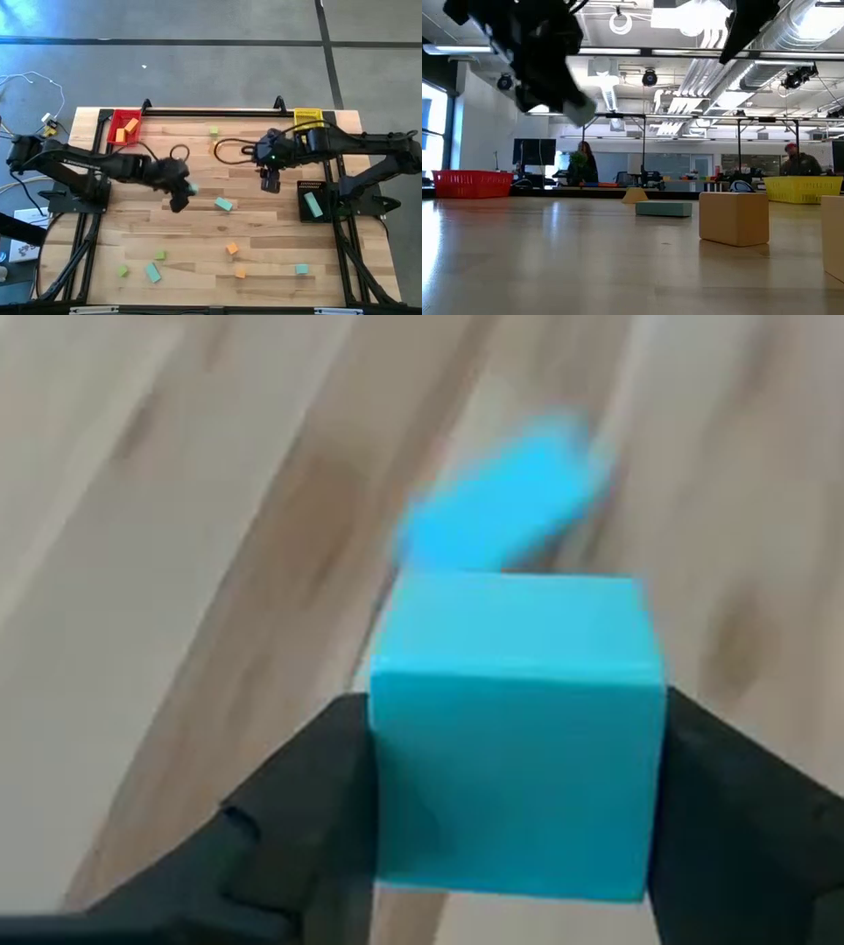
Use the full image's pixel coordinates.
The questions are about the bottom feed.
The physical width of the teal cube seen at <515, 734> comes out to 3 cm.
